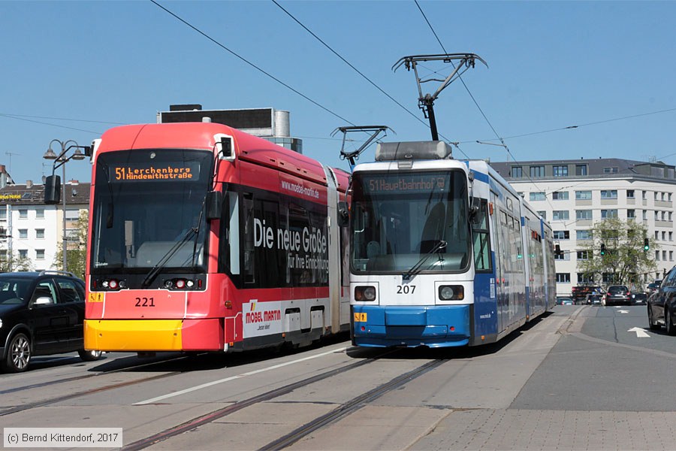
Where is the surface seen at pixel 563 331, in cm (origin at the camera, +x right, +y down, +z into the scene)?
(566, 267, 2294)

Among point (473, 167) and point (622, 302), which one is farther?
point (622, 302)

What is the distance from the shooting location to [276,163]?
15430 millimetres

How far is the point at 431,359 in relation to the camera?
15.3 m

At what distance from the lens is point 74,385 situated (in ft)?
39.8

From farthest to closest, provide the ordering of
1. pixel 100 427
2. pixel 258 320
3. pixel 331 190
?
pixel 331 190, pixel 258 320, pixel 100 427

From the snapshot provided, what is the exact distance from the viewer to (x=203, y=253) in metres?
13.0

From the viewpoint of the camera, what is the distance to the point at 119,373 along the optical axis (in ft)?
45.2

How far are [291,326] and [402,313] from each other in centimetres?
221

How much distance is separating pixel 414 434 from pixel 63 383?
6.35 meters

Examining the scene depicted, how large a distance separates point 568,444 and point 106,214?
321 inches

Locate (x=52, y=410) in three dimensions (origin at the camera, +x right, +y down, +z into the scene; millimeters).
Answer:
(-2975, 1925, 9547)

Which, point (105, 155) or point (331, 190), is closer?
point (105, 155)

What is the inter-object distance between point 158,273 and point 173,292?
0.34m

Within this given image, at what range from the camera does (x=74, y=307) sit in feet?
54.6

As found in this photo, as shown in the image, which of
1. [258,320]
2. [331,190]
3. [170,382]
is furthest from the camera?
[331,190]

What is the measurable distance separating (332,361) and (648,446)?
8128mm

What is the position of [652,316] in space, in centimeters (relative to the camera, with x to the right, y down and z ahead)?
(772, 224, 2247)

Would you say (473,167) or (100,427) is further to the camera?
(473,167)

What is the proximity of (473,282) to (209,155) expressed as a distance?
15.3ft

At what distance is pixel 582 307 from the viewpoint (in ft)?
178

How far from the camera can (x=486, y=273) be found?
1538 centimetres

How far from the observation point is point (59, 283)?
1664 cm
